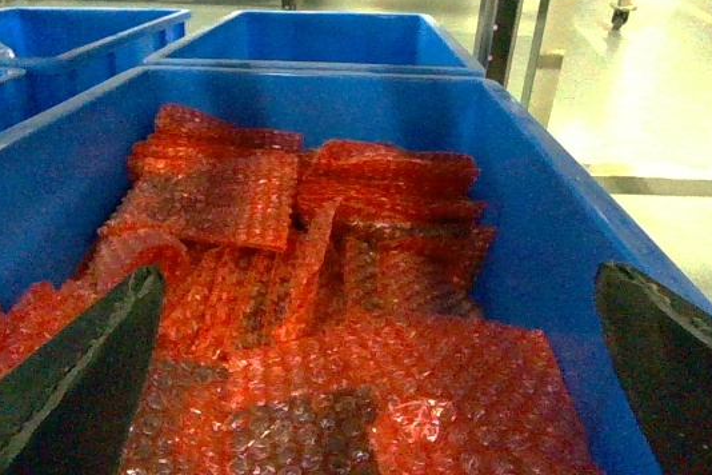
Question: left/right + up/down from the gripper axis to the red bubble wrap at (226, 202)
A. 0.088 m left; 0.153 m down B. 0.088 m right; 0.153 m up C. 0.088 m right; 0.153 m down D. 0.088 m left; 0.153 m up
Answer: A

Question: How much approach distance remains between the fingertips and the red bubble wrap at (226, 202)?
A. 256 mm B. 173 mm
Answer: A

